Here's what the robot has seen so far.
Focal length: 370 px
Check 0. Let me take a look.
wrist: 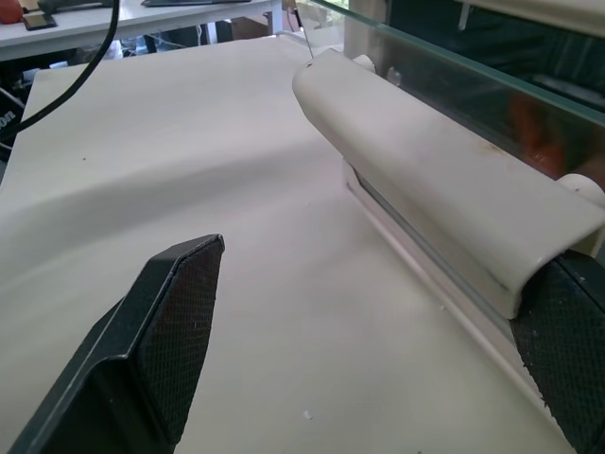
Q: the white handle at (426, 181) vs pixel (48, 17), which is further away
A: pixel (48, 17)
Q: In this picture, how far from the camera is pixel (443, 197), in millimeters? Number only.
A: 93
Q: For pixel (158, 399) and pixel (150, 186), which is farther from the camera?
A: pixel (150, 186)
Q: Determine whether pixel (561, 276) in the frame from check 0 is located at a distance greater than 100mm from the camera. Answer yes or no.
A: No
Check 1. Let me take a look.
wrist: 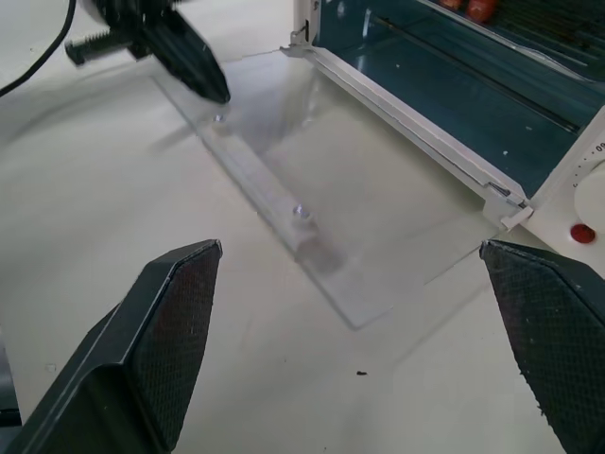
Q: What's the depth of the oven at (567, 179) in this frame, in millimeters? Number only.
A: 198
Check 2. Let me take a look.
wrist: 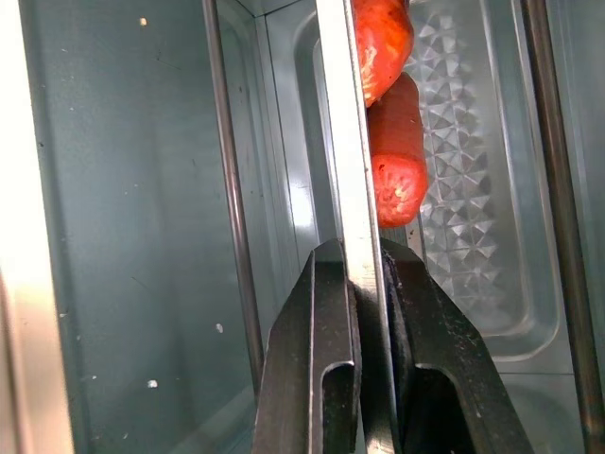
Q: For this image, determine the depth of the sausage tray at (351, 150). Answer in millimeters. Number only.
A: 75
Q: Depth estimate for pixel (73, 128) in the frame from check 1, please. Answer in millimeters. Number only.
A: 329
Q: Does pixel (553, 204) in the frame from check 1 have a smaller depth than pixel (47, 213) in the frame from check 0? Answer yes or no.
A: Yes
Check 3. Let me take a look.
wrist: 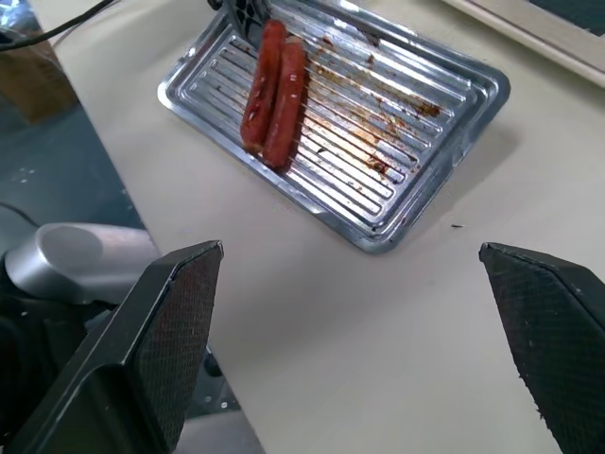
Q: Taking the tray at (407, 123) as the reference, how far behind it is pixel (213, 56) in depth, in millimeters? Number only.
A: 61
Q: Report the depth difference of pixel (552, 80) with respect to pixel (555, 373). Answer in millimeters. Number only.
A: 193
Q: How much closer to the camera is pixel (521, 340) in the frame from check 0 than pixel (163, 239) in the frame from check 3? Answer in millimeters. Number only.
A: 161
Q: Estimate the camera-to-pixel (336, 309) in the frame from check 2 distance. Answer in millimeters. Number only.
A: 68
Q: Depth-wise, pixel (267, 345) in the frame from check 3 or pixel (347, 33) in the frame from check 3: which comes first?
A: pixel (267, 345) in the frame from check 3
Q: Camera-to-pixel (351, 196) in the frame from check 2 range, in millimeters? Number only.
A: 75
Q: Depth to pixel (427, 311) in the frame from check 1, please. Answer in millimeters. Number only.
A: 226
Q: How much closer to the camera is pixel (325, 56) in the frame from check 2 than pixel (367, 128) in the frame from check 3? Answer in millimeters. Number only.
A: 190
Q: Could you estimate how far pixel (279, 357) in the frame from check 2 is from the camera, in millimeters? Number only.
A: 61
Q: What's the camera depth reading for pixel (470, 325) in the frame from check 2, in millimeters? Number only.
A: 65
